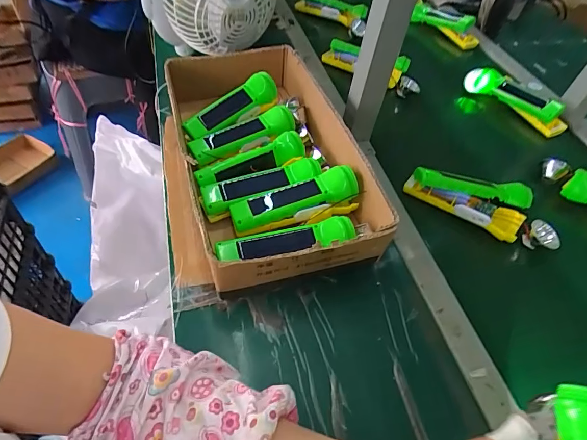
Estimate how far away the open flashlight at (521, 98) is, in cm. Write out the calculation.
Endpoints: (468, 71), (567, 128)
Real span ≈ 21.2 cm
Span in pixels = √((567 − 468)² + (128 − 71)²) = 114 px
Focal length ≈ 370 px
Distance from the camera = focal length × real span ÷ span in pixels = 370 × 21.2 ÷ 114 = 68.8 cm
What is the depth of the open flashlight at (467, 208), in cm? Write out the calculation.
Endpoints: (416, 167), (525, 222)
Real span ≈ 17.4 cm
Span in pixels = √((525 − 416)² + (222 − 167)²) = 122 px
Distance from the camera = focal length × real span ÷ span in pixels = 370 × 17.4 ÷ 122 = 52.8 cm
